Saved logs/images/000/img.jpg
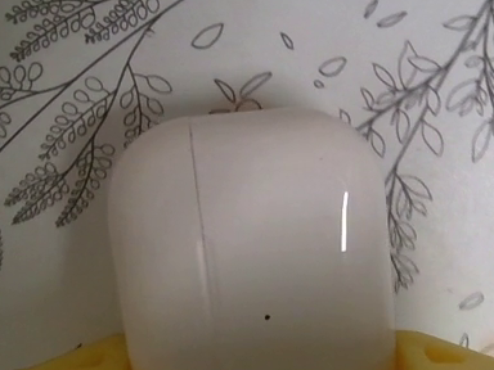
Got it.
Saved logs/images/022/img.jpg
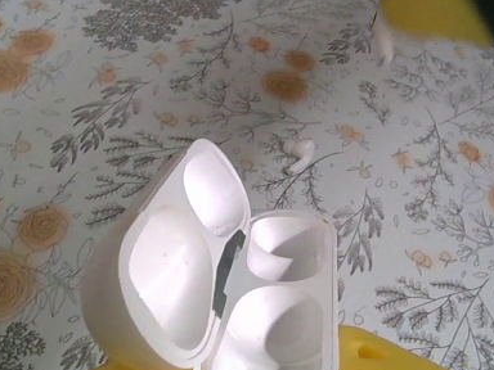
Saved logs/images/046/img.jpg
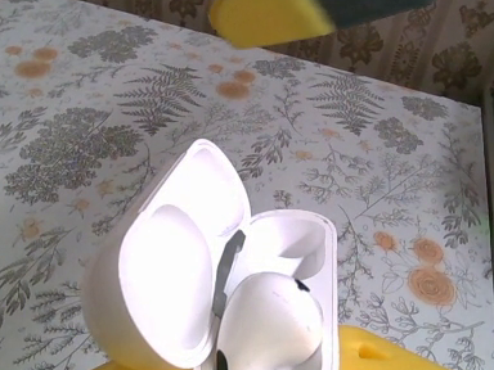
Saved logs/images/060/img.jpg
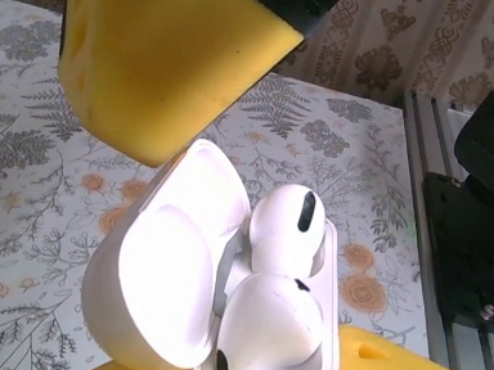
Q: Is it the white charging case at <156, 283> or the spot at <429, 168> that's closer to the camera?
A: white charging case at <156, 283>
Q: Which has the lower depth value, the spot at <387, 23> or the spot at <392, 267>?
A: spot at <392, 267>
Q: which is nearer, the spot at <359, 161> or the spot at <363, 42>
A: spot at <359, 161>
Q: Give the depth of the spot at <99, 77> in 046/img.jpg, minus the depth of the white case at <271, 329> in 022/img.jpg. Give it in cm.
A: 51.4
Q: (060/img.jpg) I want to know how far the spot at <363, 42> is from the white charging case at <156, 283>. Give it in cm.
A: 68.2
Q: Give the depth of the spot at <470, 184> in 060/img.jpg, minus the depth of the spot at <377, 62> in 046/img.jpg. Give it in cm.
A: -29.4
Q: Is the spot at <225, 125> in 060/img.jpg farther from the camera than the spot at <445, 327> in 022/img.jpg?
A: Yes
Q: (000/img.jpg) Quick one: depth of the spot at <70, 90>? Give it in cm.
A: 9.1
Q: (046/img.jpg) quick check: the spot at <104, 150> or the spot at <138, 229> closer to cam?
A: spot at <138, 229>
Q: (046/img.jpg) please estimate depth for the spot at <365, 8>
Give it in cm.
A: 15.2
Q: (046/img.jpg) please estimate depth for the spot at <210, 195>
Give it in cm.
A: 10.4
